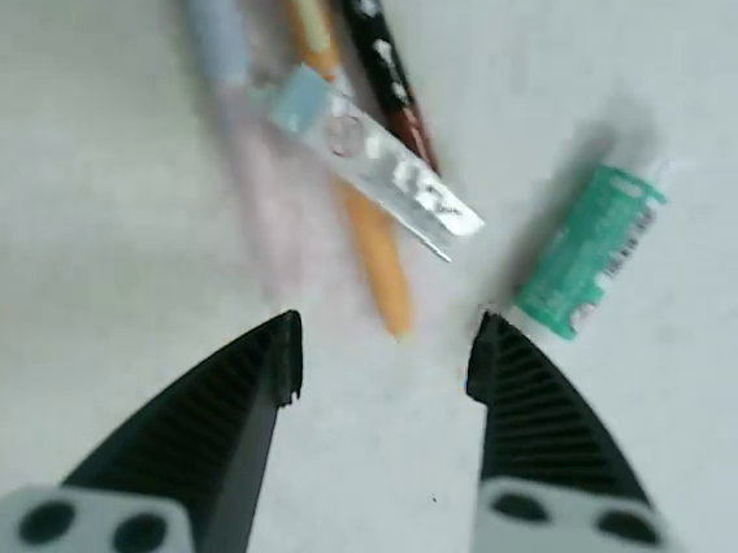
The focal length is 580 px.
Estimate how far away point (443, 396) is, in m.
0.192
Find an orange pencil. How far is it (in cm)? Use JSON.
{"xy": [365, 223], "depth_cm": 16.8}
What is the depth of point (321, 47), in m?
0.150
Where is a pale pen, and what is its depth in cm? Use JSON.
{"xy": [216, 39], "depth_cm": 15.2}
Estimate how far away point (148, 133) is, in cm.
16.0
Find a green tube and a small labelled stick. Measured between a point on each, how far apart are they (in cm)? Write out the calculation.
Green tube: pixel (590, 248), depth ≈ 16.5 cm
Small labelled stick: pixel (376, 169), depth ≈ 14.8 cm
Difference across the image ≈ 6.5 cm
Depth difference = 16.5 - 14.8 = 1.7 cm
Total distance = sqrt(difference across the image^2 + depth difference^2) = sqrt(6.5^2 + 1.7^2) = 6.7 cm
